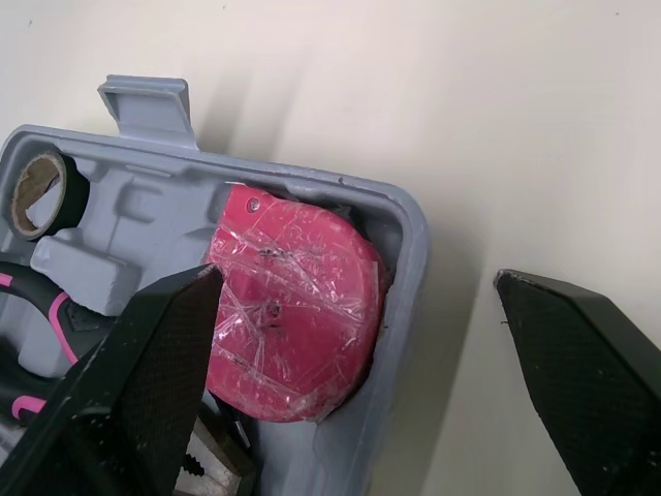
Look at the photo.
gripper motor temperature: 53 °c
For the tape measure at (289, 301) and the spot at pixel (543, 422), which is farther from the camera? Tell me briefly. The tape measure at (289, 301) is farther.
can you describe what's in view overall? a grey plastic case sits open on a pale surface, holding a rounded pinkish-red item wrapped in clear tape, a roll of dark tape and some black and pink handles. two dark gripper fingers reach in from the bottom of the view, one over the case and one off to its right.
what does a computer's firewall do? it filters network traffic to block connections that aren't allowed.
Please compare the spot at pixel (206, 359) and the spot at pixel (246, 193) and say which is nearer to the camera. Tell me briefly. Looks like the spot at pixel (206, 359).
Judging from the image, how far is the spot at pixel (206, 359) from the tape measure at (289, 301)? Tell me briefly. Around 2.6 cm.
How much more remote from the camera is the spot at pixel (150, 115) than the spot at pixel (444, 374)? Tell me briefly. Roughly 2.8 cm farther from the camera.
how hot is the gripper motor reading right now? the gripper motor is reading 53 °c.
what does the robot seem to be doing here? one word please grasping
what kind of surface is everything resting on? a plain off-white surface
